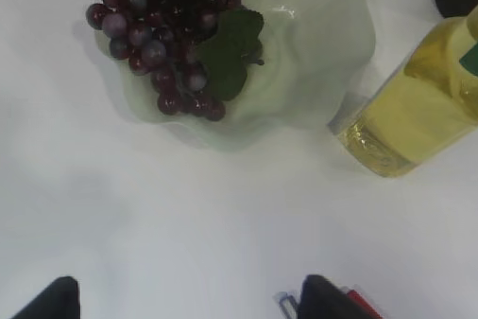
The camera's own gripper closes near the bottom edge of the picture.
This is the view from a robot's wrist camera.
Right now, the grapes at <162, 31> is 28.2 cm from the gripper tips.
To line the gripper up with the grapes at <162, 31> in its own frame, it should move 1.9 cm left and 5.4 cm up.
